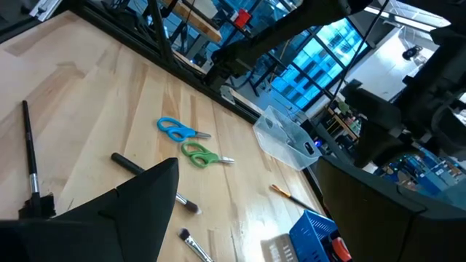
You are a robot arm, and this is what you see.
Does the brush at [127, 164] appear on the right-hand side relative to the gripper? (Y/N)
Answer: N.
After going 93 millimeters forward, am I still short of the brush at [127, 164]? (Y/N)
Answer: Y.
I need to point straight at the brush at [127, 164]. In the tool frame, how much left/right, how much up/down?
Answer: Left: 143 millimeters, down: 90 millimeters.
